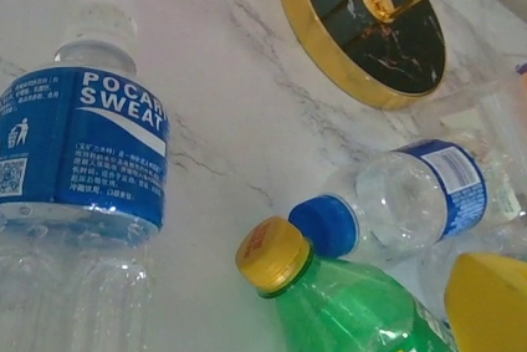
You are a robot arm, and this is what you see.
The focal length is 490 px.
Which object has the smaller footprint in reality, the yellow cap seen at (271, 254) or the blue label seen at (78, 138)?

The yellow cap.

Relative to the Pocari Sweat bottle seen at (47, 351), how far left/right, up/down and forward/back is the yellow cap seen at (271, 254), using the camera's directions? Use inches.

3.3 inches right, 1.2 inches up, 0.7 inches forward.

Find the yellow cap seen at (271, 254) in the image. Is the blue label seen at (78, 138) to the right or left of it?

Left.

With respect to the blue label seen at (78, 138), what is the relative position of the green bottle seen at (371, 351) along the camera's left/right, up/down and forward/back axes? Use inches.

4.1 inches right, 3.3 inches down, 1.7 inches forward.

